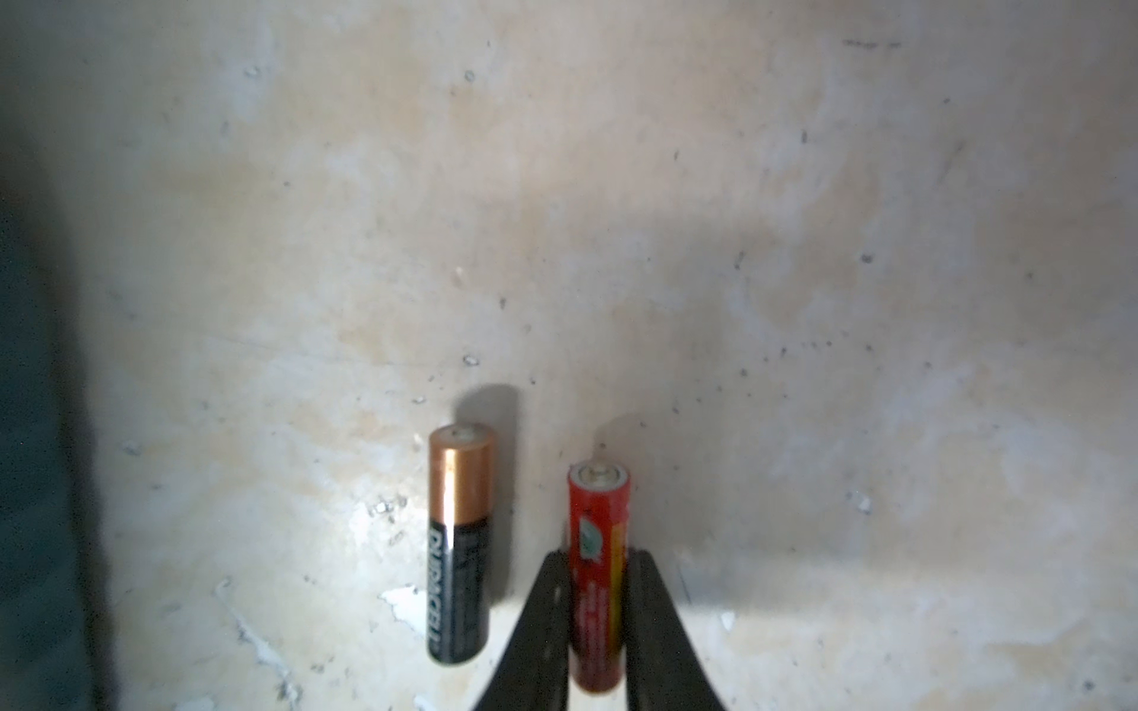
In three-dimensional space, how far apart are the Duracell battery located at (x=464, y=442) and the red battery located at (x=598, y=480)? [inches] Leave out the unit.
1.1
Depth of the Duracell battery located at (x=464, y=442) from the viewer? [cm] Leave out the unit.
8.1
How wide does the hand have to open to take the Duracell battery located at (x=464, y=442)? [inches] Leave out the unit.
0.5
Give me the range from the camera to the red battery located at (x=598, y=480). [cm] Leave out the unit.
8.0
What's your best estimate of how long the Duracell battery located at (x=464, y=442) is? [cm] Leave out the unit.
4.9
